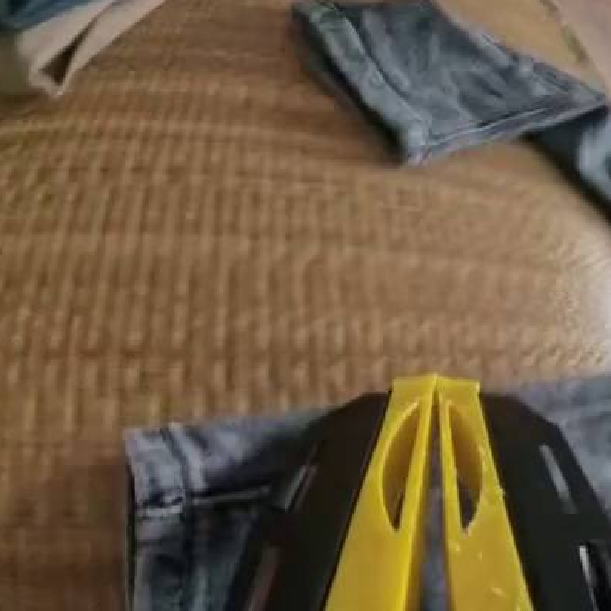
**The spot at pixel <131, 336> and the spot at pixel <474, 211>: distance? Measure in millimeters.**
Roughly 251 mm in a straight line.

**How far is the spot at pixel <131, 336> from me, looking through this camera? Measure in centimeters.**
It's roughly 22.6 cm from the lens.

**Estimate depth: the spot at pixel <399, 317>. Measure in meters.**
Roughly 0.261 m.

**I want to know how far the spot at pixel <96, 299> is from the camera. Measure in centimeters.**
It's 23.2 cm away.

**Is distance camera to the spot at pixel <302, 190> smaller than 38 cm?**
Yes.

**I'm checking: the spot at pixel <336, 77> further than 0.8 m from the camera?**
No.

